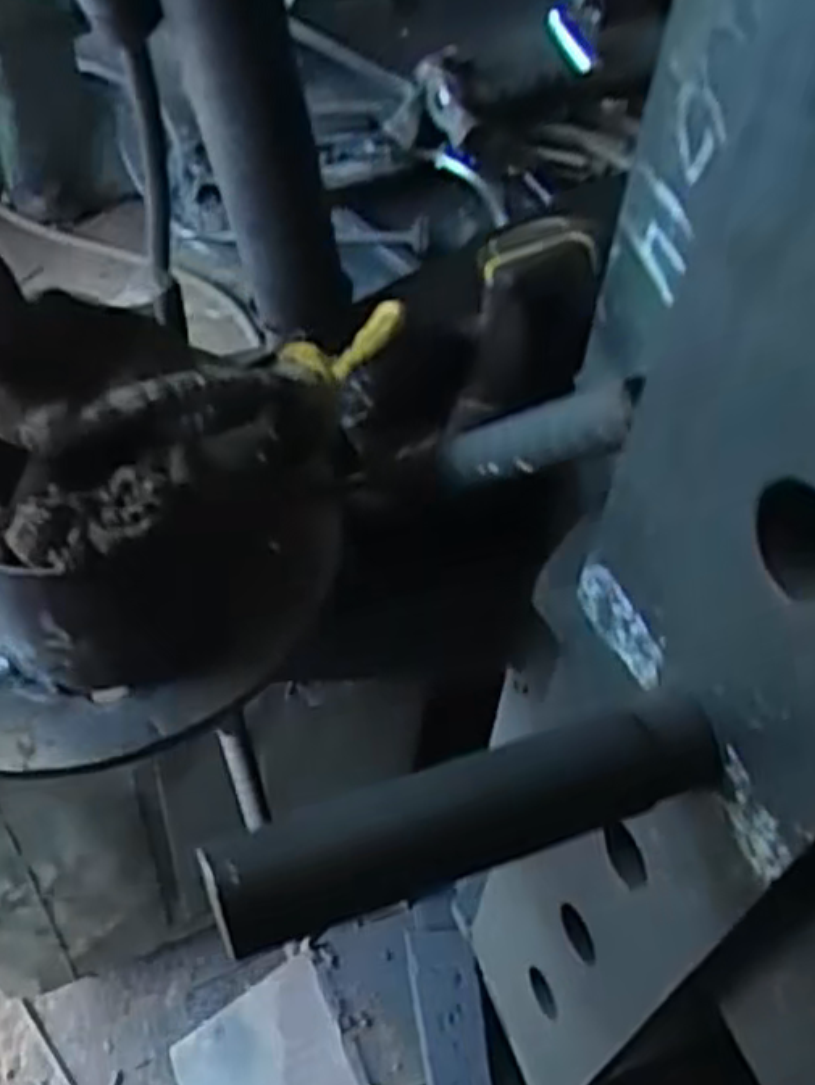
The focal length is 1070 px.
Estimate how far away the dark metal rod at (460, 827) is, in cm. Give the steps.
Opposite edges: (213, 909), (711, 725)
Physical span ≈ 15.7 cm
Span in the image = √((711 − 213)² + (909 − 725)²) = 531 px
Depth = focal length × physical span ÷ span in the image = 1070 × 15.7 ÷ 531 = 31.6 cm
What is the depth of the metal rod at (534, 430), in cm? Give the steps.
Opposite edges: (439, 466), (633, 409)
Physical span ≈ 6.9 cm
Span in the image = √((633 − 439)² + (466 − 409)²) = 202 px
Depth = focal length × physical span ÷ span in the image = 1070 × 6.9 ÷ 202 = 36.5 cm
